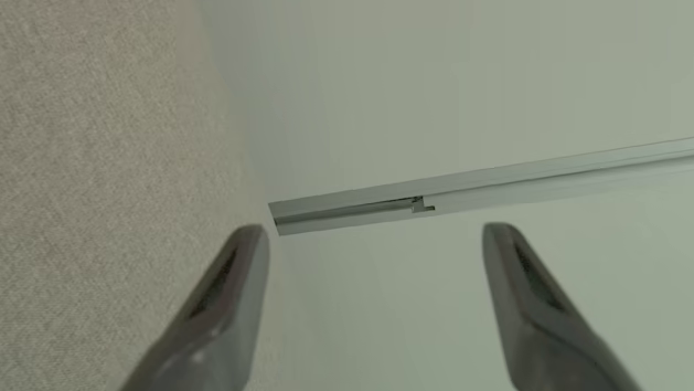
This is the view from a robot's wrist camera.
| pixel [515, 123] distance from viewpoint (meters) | 0.737 |
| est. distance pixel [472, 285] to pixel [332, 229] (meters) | 0.252 |
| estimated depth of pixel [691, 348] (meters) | 0.897 |
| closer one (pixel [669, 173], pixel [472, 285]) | pixel [669, 173] |
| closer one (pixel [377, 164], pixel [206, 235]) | pixel [206, 235] |
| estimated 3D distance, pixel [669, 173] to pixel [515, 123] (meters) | 0.245 |
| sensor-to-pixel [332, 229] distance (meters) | 0.856 |
